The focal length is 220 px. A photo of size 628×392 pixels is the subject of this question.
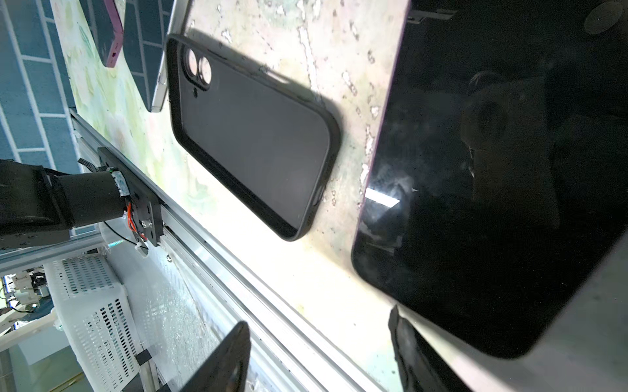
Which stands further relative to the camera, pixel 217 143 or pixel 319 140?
pixel 217 143

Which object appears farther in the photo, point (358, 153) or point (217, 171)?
point (217, 171)

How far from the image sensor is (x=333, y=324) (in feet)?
0.452

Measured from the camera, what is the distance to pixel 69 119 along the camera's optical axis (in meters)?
0.455

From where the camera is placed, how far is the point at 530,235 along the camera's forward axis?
0.067 metres

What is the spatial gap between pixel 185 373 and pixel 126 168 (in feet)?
1.133

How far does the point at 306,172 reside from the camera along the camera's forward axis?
11.5cm

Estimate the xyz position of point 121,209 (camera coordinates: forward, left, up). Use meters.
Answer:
(0.290, 0.260, -0.005)

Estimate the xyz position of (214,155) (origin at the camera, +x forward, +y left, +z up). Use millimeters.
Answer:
(167, 80, 35)

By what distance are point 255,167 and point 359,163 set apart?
0.233 feet

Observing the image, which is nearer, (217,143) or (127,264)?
(217,143)

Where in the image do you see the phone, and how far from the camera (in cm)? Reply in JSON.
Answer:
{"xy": [492, 203], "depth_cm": 7.1}

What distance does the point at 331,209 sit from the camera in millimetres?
117

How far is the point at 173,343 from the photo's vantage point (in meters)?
0.393

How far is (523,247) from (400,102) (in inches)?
2.34

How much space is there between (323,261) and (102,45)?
32.0 centimetres

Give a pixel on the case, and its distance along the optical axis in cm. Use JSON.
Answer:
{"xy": [252, 142], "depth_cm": 13.6}

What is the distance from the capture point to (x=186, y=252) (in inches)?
10.05

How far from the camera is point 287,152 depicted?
119mm
